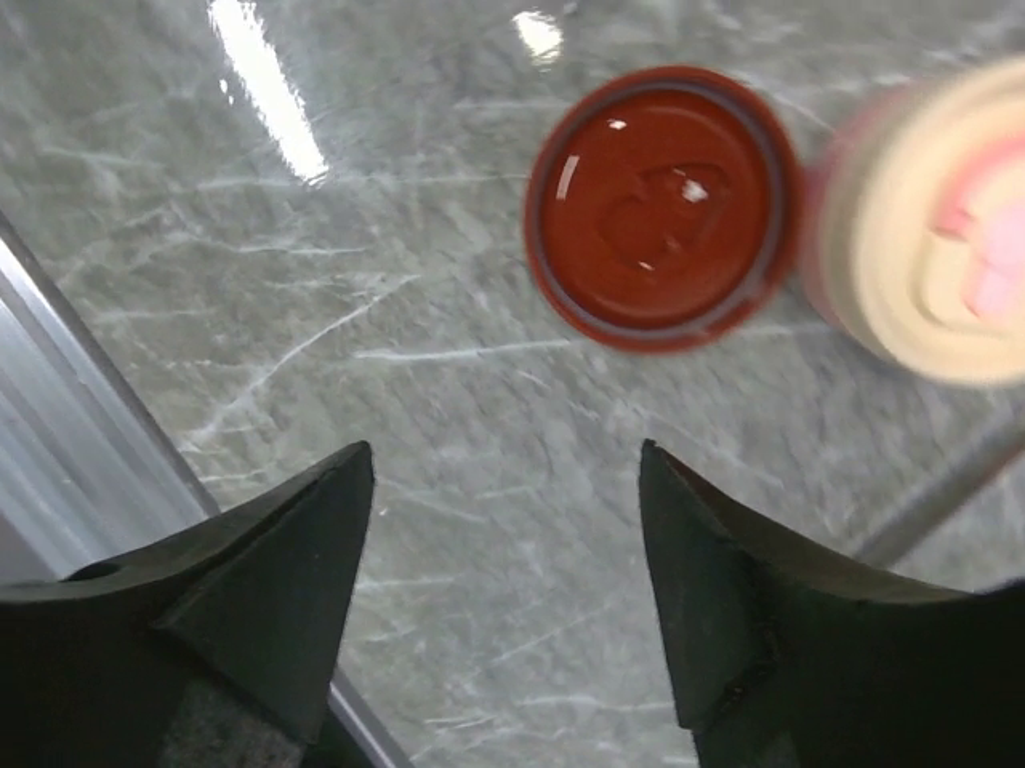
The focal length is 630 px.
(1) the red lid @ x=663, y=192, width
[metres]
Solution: 0.118 metres
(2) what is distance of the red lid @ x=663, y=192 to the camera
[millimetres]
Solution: 267 millimetres
